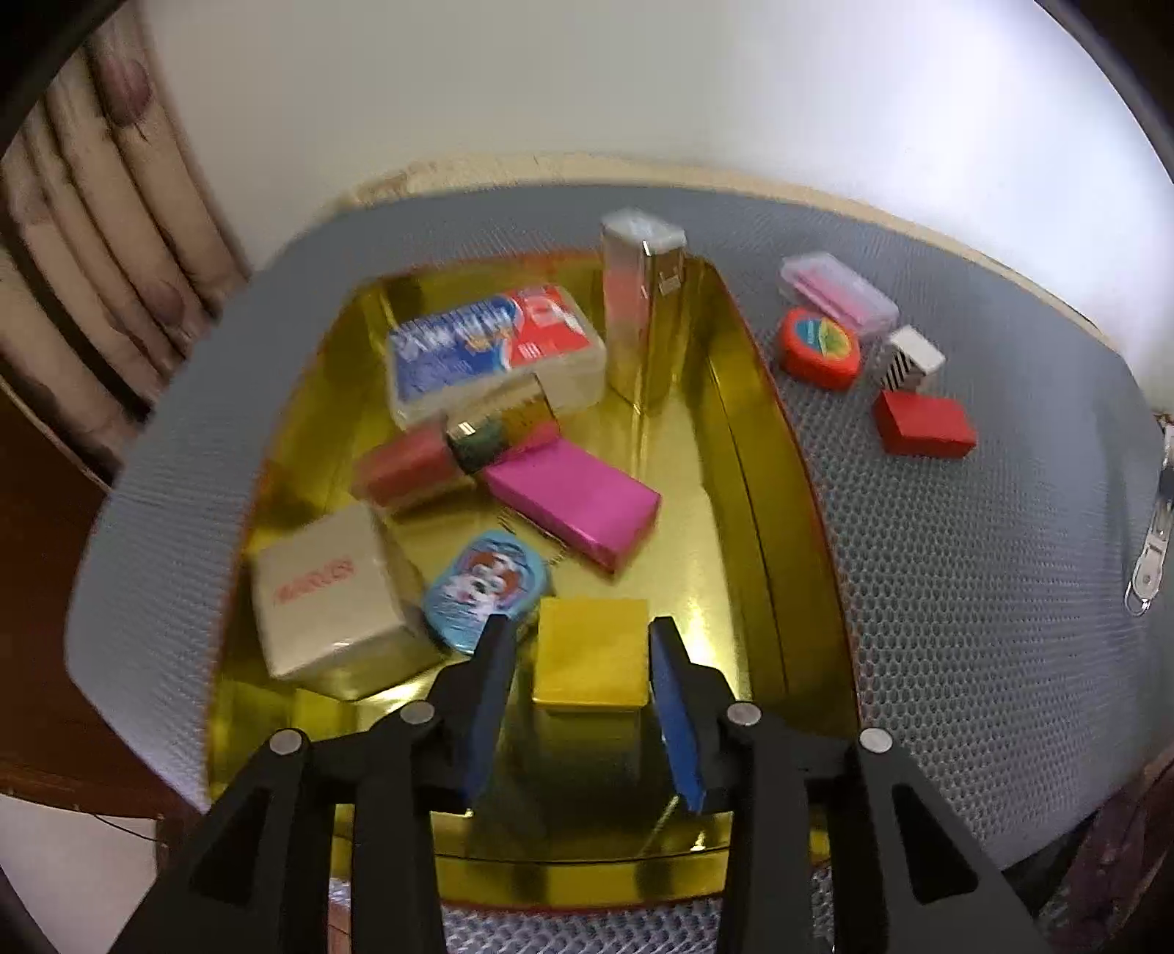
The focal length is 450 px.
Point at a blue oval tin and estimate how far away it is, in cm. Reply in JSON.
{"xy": [485, 588], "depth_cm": 13.4}
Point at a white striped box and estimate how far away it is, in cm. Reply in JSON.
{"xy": [910, 360], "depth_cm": 18.4}
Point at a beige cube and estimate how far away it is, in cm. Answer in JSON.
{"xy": [327, 588], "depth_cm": 10.9}
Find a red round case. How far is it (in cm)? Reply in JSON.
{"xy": [819, 349], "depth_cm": 20.1}
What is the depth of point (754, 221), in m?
0.31
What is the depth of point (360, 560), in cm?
11.4
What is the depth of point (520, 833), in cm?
12.0
